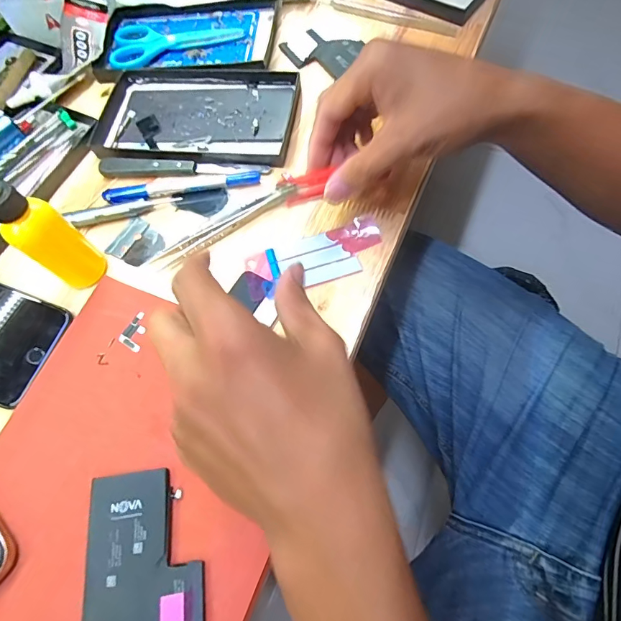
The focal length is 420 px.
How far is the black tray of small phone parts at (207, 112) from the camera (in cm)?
38.4
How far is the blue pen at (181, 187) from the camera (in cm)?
34.8
